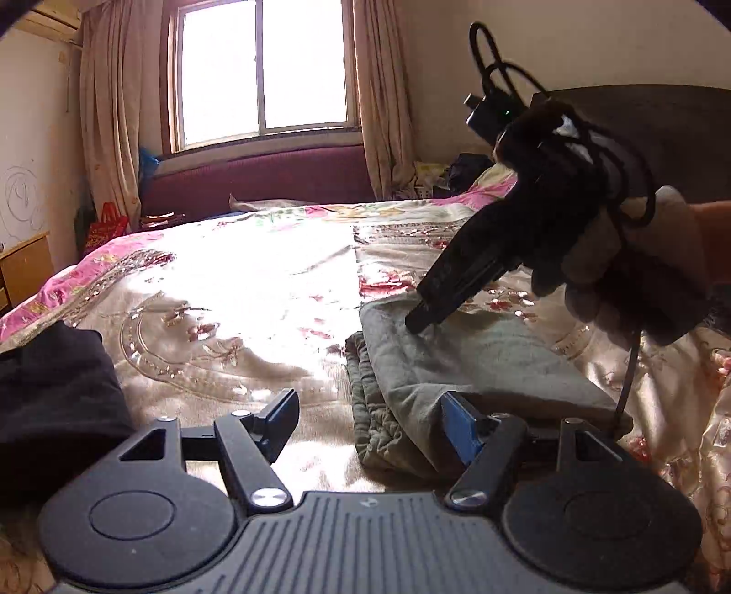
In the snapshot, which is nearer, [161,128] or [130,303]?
[130,303]

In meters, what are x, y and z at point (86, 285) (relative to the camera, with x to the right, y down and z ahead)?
(-0.732, -0.085, 0.655)

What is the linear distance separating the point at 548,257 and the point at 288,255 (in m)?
0.580

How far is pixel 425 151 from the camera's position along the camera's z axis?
2.174 meters

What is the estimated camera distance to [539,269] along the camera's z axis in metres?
0.184

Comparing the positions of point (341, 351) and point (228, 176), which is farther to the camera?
point (228, 176)

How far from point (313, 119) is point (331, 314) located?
2.288 metres

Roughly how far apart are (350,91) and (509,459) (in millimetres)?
2623

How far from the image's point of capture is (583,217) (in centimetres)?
14.4

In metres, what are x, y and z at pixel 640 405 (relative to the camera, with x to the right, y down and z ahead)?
(0.257, 0.083, 0.238)

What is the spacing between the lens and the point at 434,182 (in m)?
2.046

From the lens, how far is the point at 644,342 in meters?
0.332

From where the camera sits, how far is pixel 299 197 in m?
2.100

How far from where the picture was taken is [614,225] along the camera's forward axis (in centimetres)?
13.5

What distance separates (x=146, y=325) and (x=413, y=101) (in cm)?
233.4

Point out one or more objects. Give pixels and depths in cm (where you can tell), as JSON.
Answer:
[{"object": "maroon bench", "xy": [256, 178], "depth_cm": 200.3}, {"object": "olive-grey pants", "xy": [484, 366]}, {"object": "folded black garment", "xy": [55, 393]}, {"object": "flowered bedspread", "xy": [256, 293], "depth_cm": 52.0}, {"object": "dark headboard", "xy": [663, 128]}]

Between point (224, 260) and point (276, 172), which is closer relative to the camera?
point (224, 260)

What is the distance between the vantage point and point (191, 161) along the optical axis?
6.357 feet
